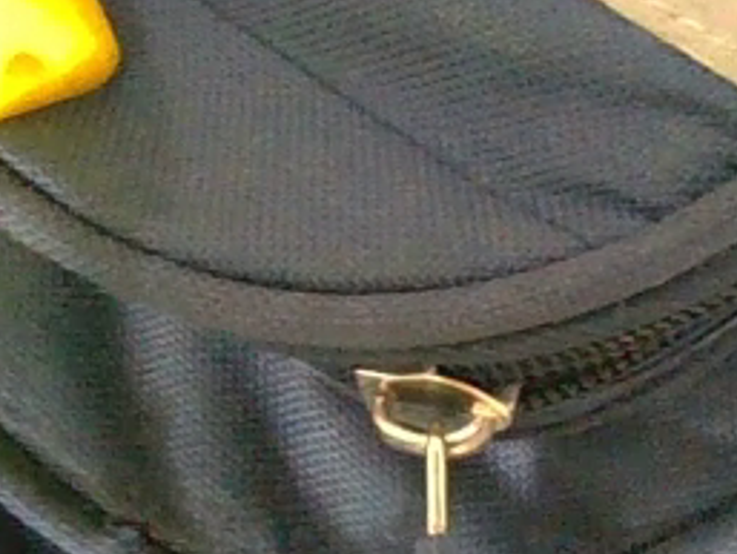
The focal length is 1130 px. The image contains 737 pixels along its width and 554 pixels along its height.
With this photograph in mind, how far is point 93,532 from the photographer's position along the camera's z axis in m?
0.112

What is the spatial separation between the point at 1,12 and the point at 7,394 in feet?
0.132

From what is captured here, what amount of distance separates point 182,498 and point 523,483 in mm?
34

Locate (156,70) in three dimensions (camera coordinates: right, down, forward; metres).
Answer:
(-0.020, -0.020, 0.111)

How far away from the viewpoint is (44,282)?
115mm

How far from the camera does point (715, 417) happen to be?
0.363 feet

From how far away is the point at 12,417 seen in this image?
0.113 metres

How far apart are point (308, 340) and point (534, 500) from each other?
0.102 feet

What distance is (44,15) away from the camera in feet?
0.313

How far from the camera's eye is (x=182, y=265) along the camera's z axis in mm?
102

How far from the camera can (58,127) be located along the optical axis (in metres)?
0.105

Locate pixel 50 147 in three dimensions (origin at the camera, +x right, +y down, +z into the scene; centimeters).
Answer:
(-2.8, -1.1, 10.4)

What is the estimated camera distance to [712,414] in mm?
111

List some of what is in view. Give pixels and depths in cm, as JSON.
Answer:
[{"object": "metal slider", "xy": [440, 406], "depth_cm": 10.2}]

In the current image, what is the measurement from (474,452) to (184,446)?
0.030 m
